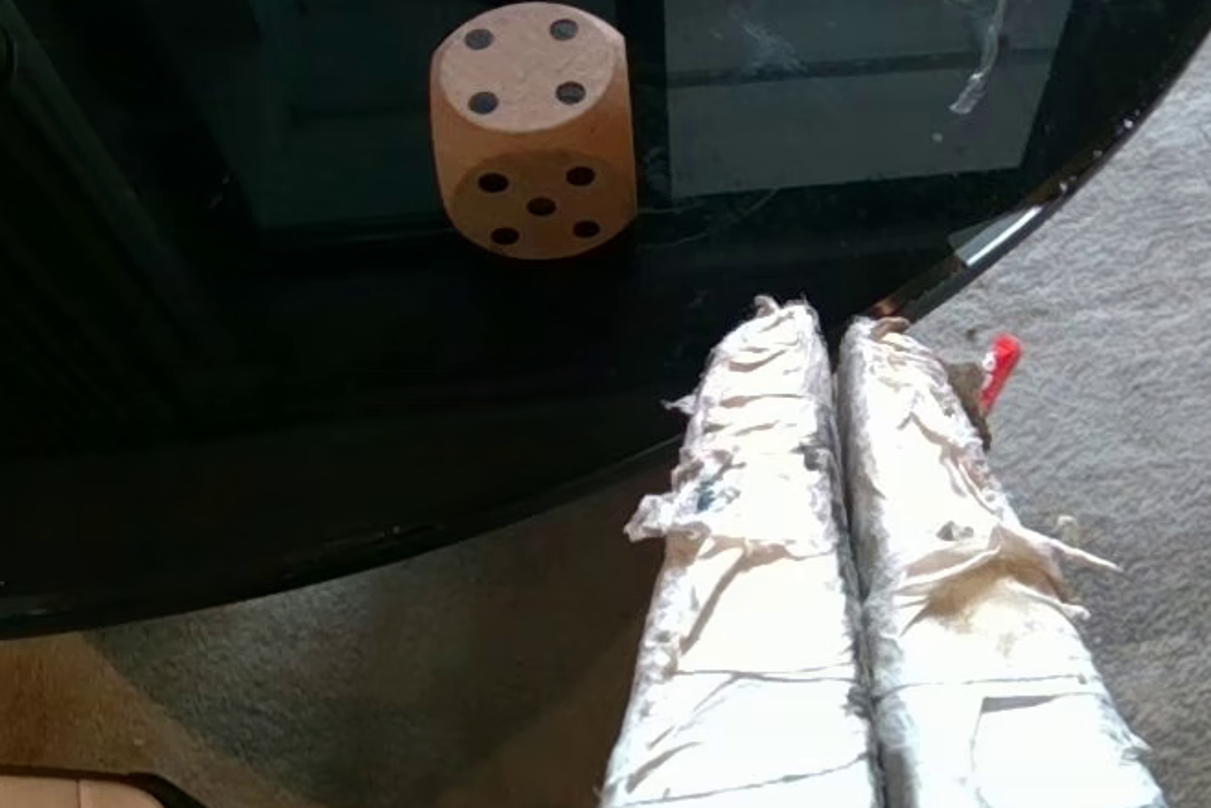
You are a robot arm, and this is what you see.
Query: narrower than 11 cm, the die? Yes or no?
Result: Yes
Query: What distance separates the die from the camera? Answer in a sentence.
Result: The camera sees the die at a depth of 28.5 cm.
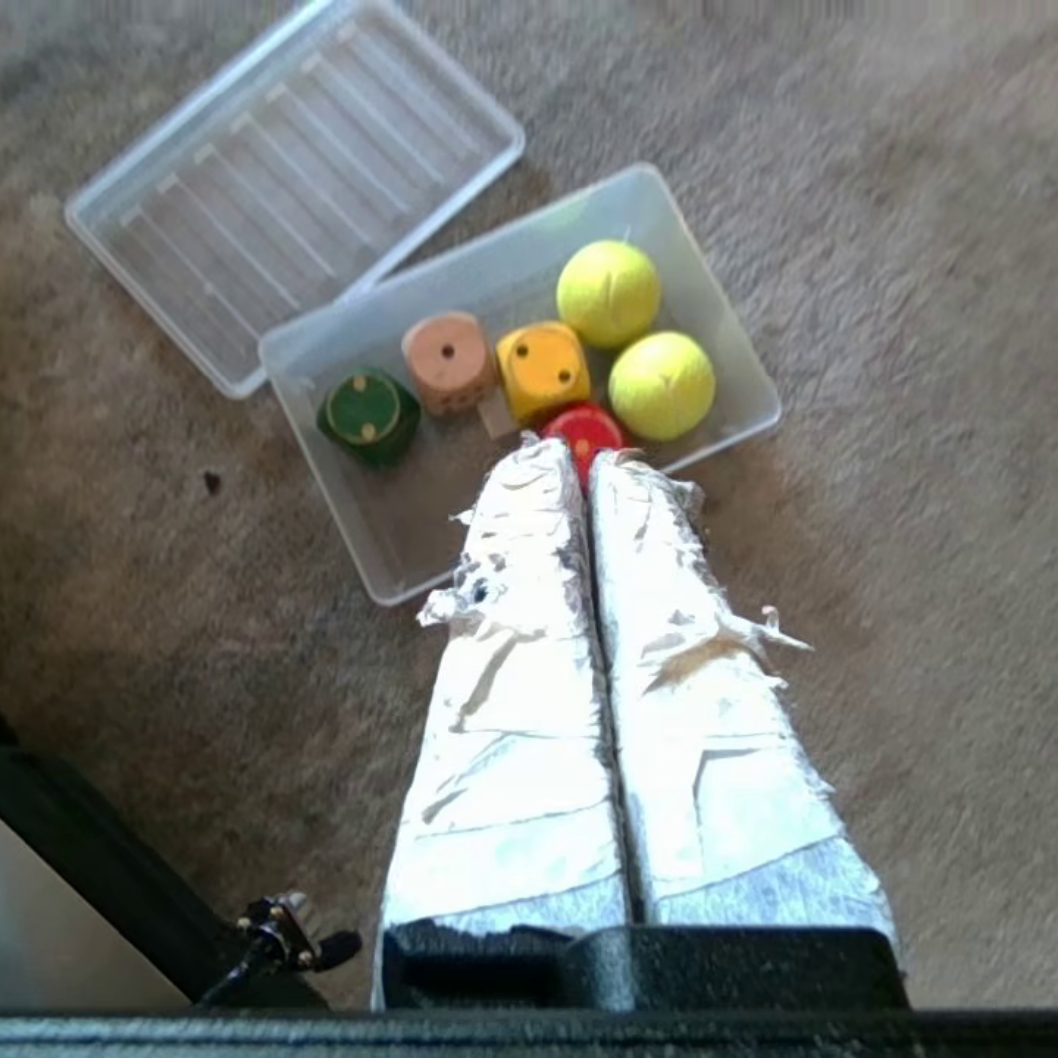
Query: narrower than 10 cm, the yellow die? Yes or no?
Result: Yes
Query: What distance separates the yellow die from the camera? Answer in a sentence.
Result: The camera sees the yellow die at a depth of 58.7 cm.
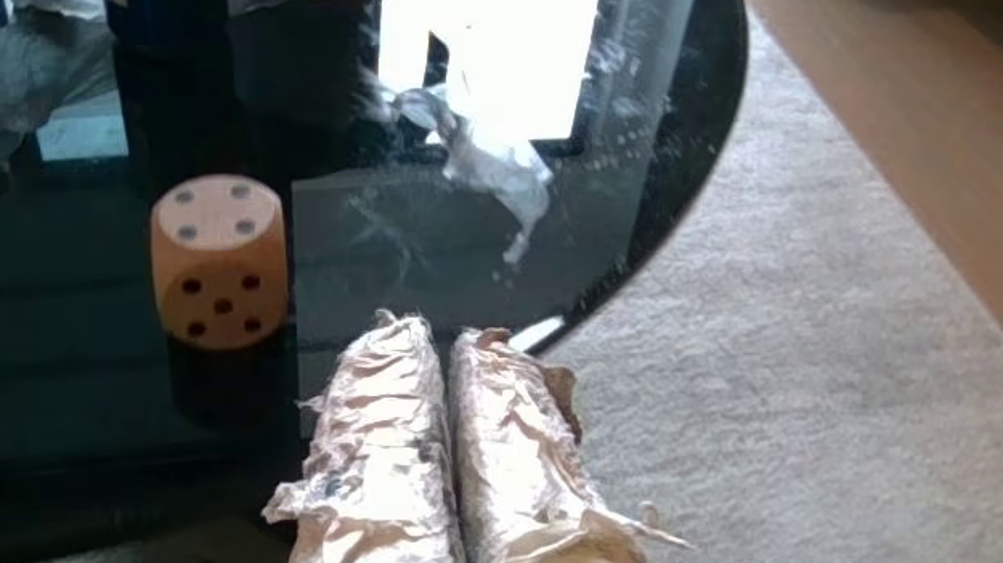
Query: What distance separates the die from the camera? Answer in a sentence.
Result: The camera sees the die at a depth of 38.3 cm.
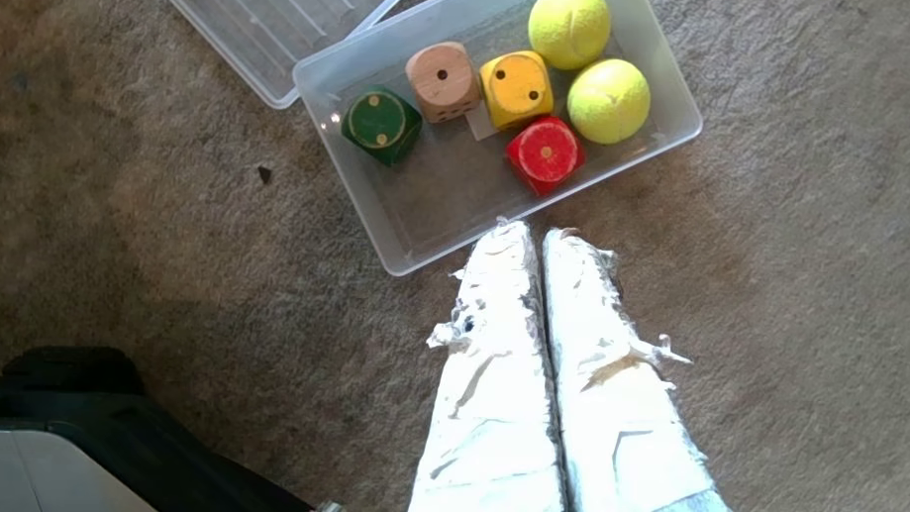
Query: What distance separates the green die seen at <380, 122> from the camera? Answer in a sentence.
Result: The camera sees the green die seen at <380, 122> at a depth of 50.6 cm.
